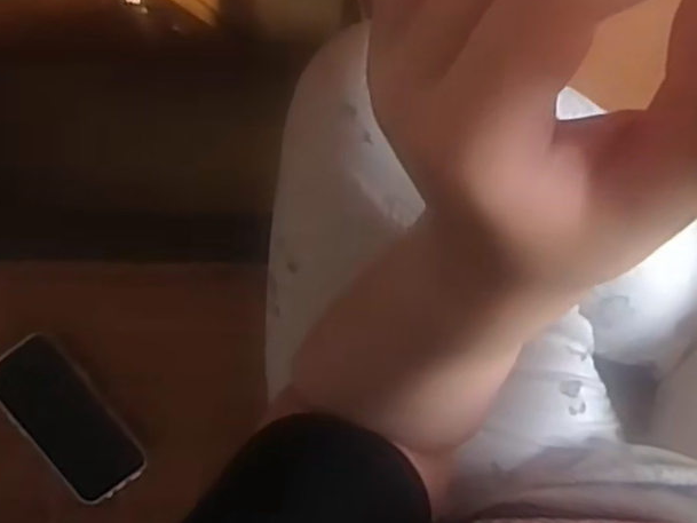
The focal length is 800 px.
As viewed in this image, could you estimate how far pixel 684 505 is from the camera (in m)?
0.459

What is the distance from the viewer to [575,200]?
0.189 m

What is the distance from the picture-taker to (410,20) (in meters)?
0.187

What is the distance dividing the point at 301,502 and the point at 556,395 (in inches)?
8.47

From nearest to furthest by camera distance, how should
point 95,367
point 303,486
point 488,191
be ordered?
point 488,191 → point 303,486 → point 95,367

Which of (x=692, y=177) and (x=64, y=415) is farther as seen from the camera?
(x=64, y=415)

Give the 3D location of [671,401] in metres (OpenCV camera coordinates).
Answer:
(0.214, 0.093, 0.553)

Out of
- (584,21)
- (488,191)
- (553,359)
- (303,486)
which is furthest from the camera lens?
(553,359)

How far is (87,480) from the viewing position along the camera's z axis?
676mm

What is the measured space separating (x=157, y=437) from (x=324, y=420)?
1.086 ft

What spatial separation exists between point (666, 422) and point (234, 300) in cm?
36.3

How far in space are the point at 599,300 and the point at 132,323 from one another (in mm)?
389

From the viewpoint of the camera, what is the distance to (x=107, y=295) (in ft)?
2.232

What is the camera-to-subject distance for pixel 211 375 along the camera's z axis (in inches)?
27.96

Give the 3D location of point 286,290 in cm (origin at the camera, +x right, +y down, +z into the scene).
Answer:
(-4.0, 1.8, 51.1)

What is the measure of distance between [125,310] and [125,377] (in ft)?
0.188

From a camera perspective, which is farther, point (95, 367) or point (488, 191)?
point (95, 367)

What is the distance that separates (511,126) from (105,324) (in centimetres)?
56.9

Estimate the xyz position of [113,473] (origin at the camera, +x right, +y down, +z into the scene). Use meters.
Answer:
(-0.200, 0.181, 0.678)

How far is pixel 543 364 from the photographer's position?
0.489 meters

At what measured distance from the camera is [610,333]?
0.529 metres

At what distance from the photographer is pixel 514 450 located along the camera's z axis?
495 mm

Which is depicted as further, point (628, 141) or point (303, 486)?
point (303, 486)
